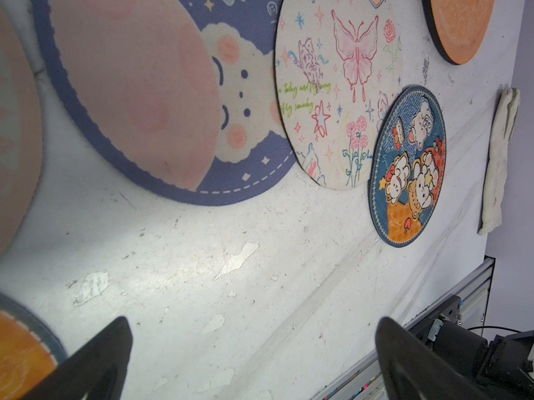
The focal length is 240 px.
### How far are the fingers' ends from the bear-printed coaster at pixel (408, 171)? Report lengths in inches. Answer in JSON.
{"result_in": 10.9}

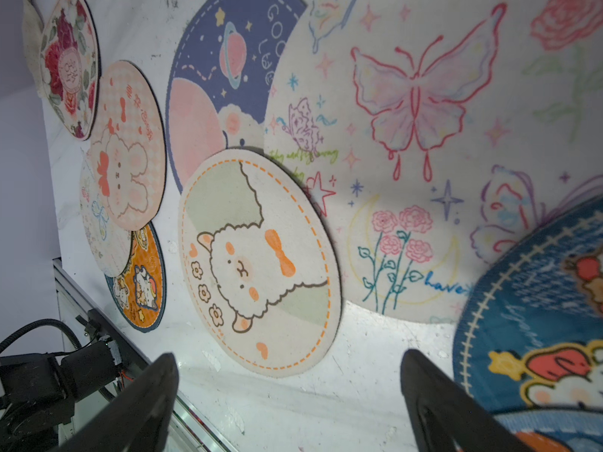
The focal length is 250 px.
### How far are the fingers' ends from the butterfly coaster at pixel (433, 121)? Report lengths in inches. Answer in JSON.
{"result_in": 4.9}

